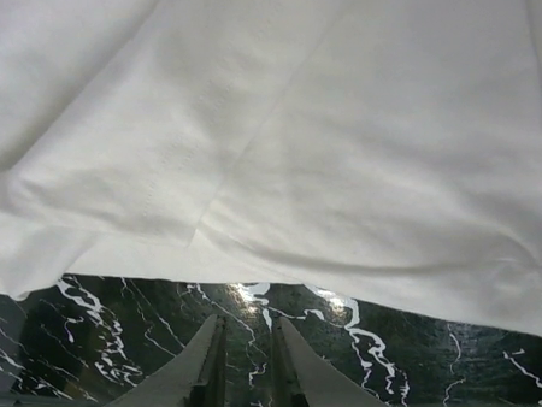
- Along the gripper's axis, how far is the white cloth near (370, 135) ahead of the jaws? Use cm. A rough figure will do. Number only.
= 5
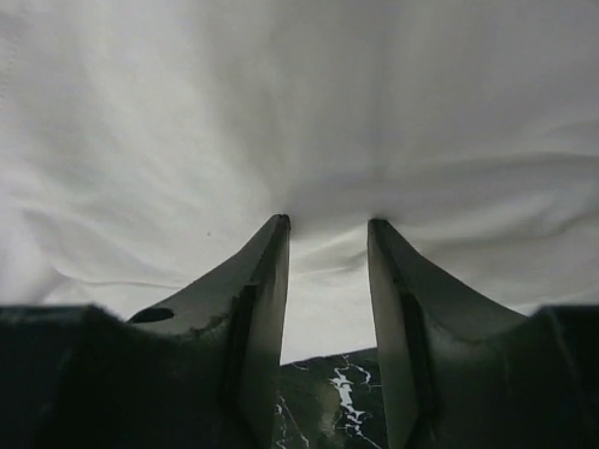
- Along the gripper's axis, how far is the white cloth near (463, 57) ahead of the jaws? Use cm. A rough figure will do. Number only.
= 1
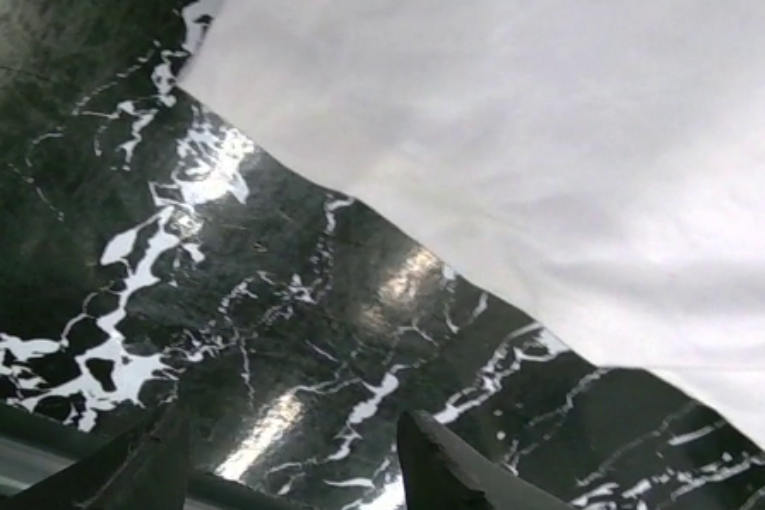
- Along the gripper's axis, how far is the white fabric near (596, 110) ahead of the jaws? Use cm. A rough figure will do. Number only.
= 9
